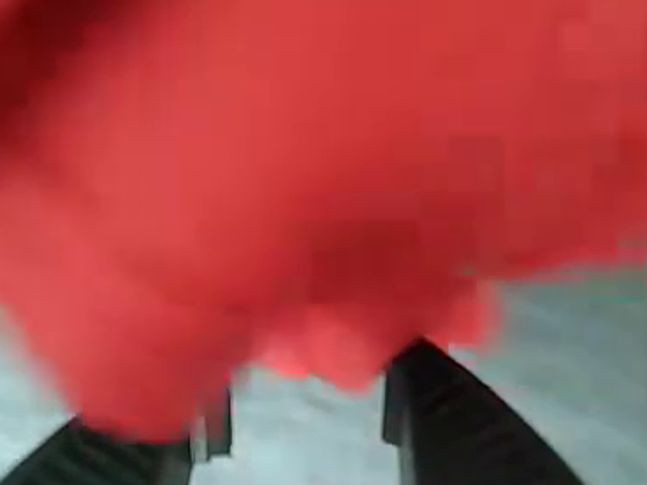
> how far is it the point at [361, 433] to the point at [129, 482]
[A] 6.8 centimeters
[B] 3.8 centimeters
A
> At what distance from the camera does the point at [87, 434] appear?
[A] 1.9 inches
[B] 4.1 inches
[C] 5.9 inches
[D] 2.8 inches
B
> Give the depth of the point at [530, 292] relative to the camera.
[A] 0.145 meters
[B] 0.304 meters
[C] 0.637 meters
A
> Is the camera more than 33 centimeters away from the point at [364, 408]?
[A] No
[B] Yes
A
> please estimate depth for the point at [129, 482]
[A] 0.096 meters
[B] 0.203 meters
A
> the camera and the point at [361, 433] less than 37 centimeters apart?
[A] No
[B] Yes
B
